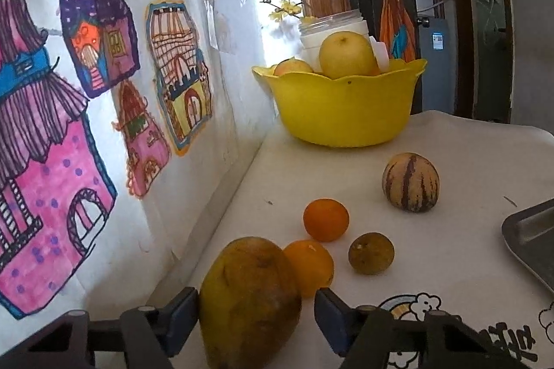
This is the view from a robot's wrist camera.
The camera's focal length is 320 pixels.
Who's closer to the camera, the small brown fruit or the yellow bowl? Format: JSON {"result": "small brown fruit"}
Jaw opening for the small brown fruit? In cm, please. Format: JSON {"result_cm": 3}
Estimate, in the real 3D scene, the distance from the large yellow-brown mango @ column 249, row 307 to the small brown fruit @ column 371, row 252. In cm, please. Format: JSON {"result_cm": 9}
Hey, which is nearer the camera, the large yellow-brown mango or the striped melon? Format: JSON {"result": "large yellow-brown mango"}
